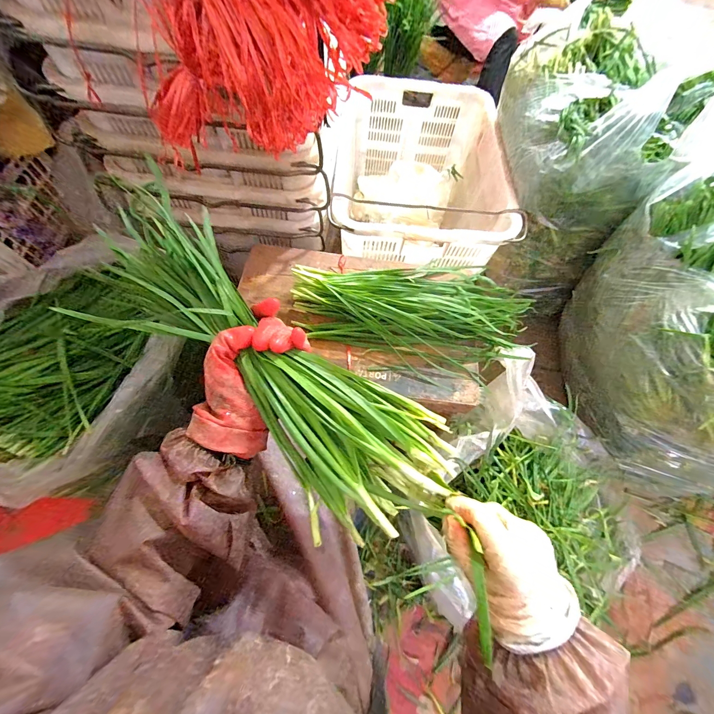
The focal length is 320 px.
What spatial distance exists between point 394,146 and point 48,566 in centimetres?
143.8

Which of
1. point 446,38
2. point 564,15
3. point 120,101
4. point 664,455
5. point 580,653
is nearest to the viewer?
point 580,653

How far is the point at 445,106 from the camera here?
1113 mm

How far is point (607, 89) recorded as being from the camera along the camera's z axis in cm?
72.8

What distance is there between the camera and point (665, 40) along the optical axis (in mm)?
1247

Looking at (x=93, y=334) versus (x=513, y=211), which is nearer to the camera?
(x=93, y=334)

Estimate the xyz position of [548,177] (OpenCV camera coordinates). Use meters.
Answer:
(0.443, -0.415, 0.729)

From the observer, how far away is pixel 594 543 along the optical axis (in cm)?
62.6

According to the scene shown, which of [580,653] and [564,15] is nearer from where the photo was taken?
[580,653]

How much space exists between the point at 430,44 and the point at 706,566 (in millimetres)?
2155

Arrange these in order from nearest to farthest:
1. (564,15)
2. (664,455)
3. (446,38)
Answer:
(664,455)
(564,15)
(446,38)

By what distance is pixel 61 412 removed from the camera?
23.24 inches

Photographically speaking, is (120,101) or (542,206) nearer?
(120,101)

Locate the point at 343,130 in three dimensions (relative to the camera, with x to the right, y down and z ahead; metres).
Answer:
(-0.045, -0.779, 1.085)

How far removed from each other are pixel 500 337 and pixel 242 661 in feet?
1.903

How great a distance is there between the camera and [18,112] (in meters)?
0.629

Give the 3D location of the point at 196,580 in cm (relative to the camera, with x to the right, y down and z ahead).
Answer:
(-14.4, 20.1, 28.3)

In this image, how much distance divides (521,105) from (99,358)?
1.177 meters

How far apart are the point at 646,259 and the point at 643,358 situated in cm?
21.0

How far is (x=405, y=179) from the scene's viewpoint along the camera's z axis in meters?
1.118

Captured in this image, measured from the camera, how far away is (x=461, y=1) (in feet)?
4.598

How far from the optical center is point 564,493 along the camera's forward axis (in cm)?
64.6

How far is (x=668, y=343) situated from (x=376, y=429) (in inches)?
25.19
